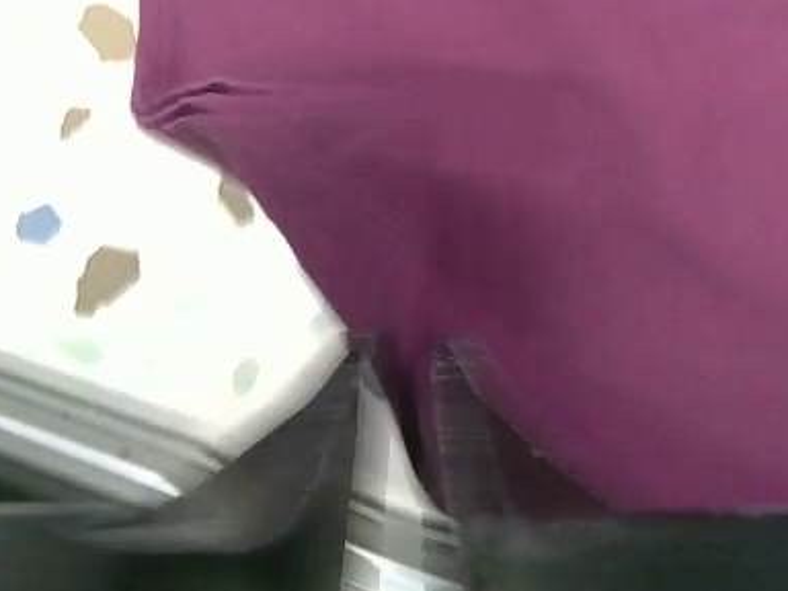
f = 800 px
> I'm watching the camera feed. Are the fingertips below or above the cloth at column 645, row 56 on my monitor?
Below.
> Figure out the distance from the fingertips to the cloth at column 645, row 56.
About 87 millimetres.
